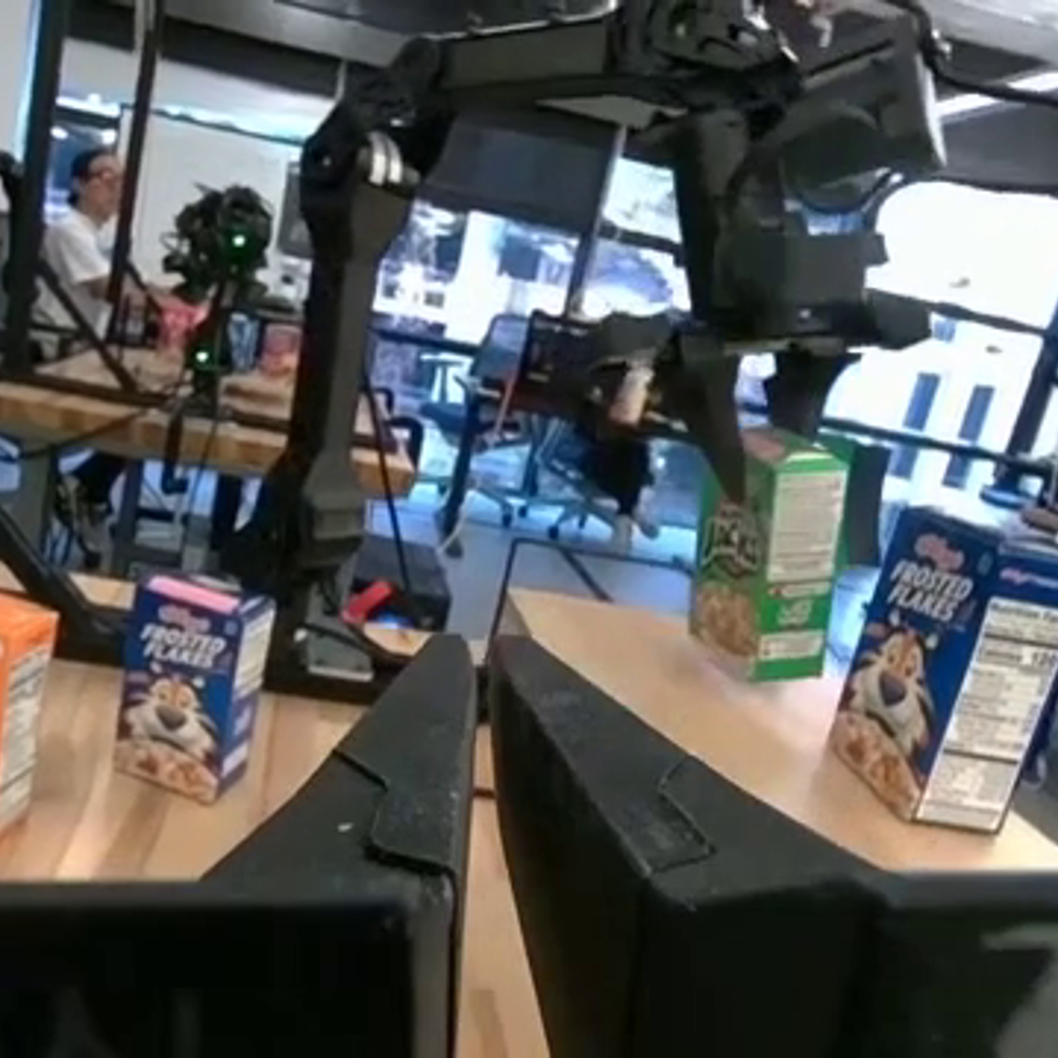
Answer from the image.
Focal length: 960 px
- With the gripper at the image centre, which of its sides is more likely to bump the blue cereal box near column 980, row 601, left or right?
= right
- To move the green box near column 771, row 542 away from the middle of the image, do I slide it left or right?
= right
